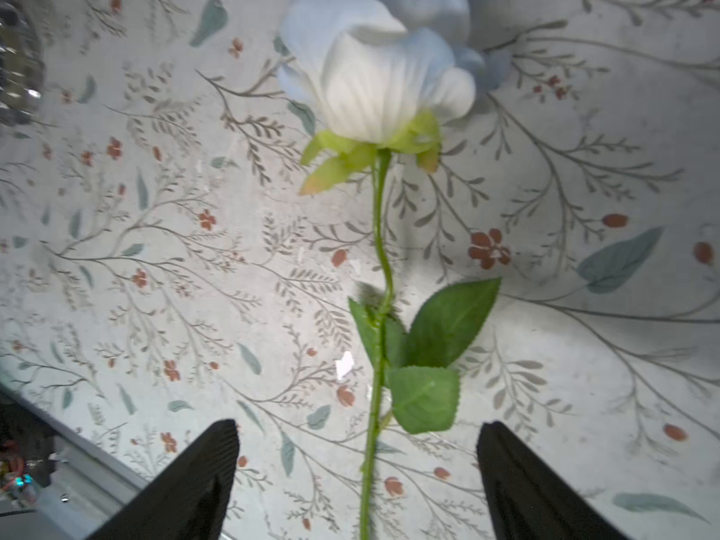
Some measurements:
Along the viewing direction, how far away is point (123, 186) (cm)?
The depth is 23.7 cm.
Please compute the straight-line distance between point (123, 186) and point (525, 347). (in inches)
11.7 in
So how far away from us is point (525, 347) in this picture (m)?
Looks like 0.145 m.
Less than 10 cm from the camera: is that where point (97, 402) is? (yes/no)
No
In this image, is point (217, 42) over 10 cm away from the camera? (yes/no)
Yes
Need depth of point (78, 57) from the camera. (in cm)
Close to 23.6 cm.
